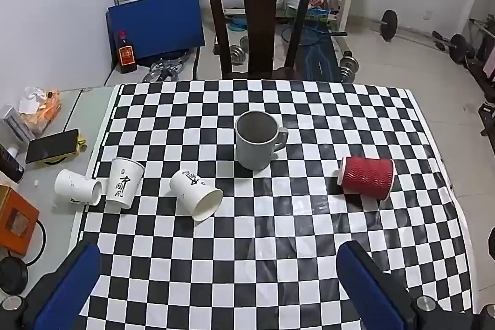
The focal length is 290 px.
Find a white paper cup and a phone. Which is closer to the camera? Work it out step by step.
White paper cup: pixel (196, 193), depth ≈ 49.5 cm
Phone: pixel (52, 145), depth ≈ 63.4 cm
Compare the depths: 49.5 < 63.4
Closer: white paper cup
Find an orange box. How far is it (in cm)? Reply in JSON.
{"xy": [5, 218], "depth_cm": 44.2}
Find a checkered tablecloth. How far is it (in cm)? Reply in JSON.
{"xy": [262, 285], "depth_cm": 45.9}
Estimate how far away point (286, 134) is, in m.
0.546
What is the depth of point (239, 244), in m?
0.505
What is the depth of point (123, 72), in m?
1.267
